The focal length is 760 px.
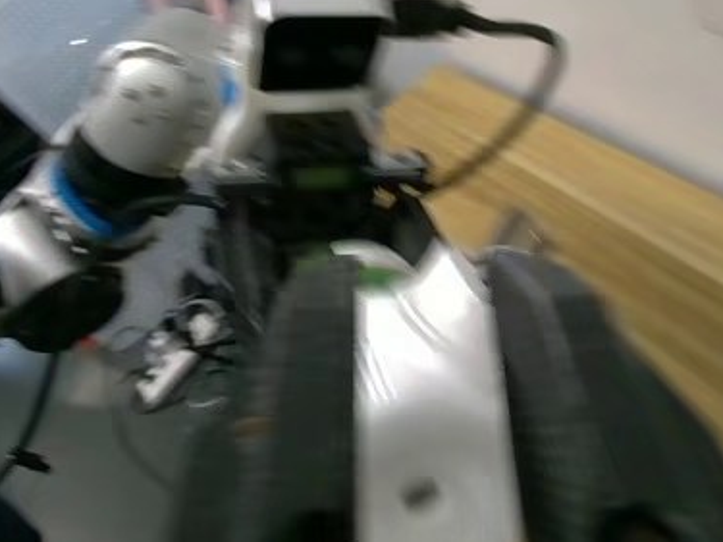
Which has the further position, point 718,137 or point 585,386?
point 718,137

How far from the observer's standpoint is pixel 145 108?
34.3 centimetres

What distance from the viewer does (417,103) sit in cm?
77.1

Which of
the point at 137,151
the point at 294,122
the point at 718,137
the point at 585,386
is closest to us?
the point at 585,386

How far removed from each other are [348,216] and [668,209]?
1.101ft

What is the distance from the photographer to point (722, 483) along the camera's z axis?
6.6cm

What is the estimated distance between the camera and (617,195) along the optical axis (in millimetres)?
553

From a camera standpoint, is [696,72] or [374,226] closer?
[374,226]

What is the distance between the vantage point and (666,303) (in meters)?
0.478

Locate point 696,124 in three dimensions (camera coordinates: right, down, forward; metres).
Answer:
(0.217, -0.095, 0.479)

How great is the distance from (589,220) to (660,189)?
5.4cm

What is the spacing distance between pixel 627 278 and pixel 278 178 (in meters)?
0.324

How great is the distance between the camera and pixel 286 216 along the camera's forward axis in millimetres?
265

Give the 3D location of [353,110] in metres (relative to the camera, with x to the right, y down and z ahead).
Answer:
(-0.003, -0.057, 0.266)

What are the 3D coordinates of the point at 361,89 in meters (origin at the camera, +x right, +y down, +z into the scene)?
(0.000, -0.064, 0.264)

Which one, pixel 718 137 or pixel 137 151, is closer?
pixel 137 151

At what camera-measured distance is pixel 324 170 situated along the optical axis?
0.845ft

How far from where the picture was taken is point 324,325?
0.257 ft

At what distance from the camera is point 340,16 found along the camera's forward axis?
9.08 inches

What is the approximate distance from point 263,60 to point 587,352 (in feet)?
0.631

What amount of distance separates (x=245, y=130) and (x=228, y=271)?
50 mm

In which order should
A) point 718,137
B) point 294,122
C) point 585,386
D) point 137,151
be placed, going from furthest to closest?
point 718,137 > point 137,151 > point 294,122 > point 585,386

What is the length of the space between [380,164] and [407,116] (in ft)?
1.689
